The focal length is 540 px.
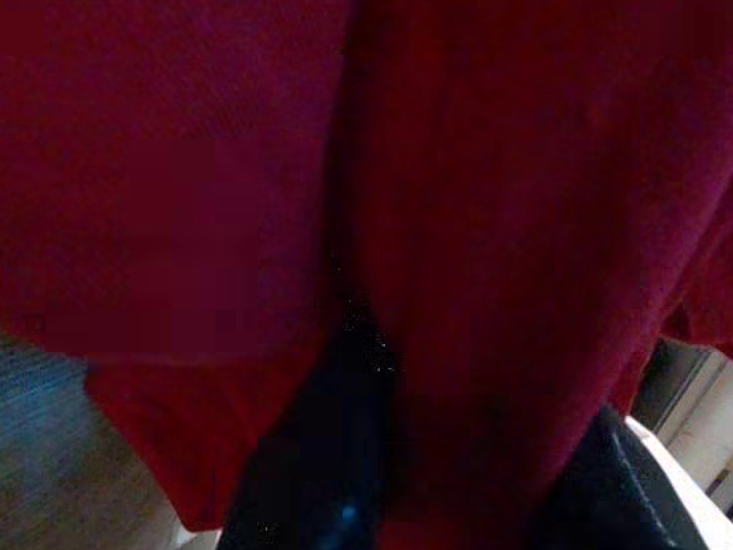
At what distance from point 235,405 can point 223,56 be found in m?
0.078

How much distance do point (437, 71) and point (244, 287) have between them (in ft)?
0.119

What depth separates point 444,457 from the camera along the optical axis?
6.6cm

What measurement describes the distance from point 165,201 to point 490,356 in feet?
0.133

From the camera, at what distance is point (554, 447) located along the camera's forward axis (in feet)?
0.193

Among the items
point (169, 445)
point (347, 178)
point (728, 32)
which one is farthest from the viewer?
point (169, 445)

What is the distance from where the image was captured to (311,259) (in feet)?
0.253

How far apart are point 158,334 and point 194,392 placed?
54 millimetres

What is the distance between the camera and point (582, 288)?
55 mm

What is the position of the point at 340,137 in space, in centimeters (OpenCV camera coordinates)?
(-0.3, -1.7, 7.0)

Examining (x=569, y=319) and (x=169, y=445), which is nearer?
(x=569, y=319)

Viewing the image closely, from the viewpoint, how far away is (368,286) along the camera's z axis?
7.3cm

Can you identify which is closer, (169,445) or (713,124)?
(713,124)

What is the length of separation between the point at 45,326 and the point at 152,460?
0.239 feet

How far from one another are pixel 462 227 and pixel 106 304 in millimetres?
43

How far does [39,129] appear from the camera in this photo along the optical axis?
59 mm

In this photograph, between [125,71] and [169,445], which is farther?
[169,445]

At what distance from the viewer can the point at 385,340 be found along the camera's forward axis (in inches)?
2.82

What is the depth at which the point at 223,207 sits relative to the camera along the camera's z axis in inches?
2.56

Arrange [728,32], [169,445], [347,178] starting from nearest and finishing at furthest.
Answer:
[728,32]
[347,178]
[169,445]

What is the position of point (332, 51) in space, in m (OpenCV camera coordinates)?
(-0.004, -0.027, 0.066)

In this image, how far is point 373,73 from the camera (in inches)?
2.59

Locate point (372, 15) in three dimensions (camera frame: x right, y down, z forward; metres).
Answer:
(0.001, -0.030, 0.063)
